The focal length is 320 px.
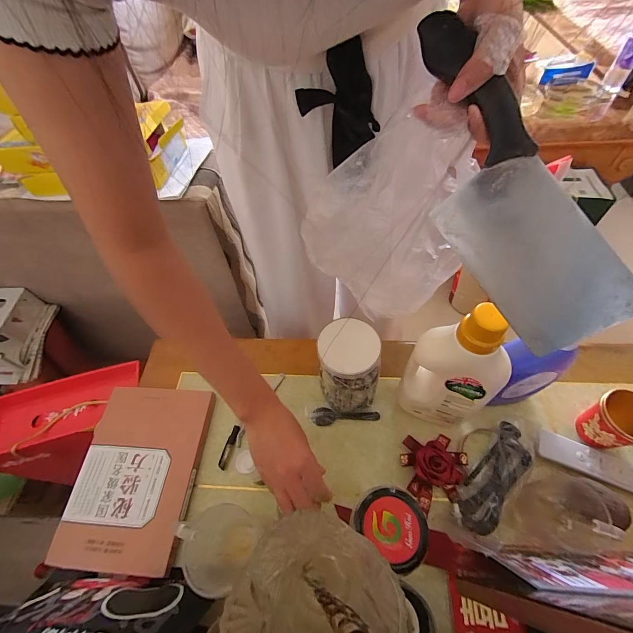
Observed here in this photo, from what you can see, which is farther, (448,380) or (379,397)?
(379,397)

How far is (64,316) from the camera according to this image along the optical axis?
840mm

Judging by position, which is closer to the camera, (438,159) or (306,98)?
(438,159)

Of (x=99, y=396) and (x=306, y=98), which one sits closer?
(x=306, y=98)

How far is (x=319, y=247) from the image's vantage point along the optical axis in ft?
1.171

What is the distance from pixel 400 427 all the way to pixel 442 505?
110mm

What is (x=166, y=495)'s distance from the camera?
1.458 ft

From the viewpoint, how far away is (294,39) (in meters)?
0.232

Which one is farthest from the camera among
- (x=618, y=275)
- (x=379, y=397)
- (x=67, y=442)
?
(x=67, y=442)

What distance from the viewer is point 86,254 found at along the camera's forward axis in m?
0.679

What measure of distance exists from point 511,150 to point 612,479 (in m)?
0.456

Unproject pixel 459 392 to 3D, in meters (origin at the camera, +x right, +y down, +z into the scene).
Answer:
(0.172, 0.091, 0.386)

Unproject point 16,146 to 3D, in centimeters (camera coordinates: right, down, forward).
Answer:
(-46.6, -26.4, 49.6)

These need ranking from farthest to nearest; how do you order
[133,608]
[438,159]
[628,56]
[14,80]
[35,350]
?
1. [628,56]
2. [35,350]
3. [133,608]
4. [438,159]
5. [14,80]

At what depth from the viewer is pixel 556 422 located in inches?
18.86

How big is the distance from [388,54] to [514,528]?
57.1 centimetres

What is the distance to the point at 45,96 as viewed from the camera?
0.197 meters

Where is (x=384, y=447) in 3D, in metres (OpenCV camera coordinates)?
(0.101, 0.194, 0.474)

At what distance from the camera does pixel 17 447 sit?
549 millimetres

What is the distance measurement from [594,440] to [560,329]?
0.298 meters

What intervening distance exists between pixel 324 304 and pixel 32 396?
0.594 metres

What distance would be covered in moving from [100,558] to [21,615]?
3.37 inches

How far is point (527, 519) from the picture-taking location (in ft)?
1.256
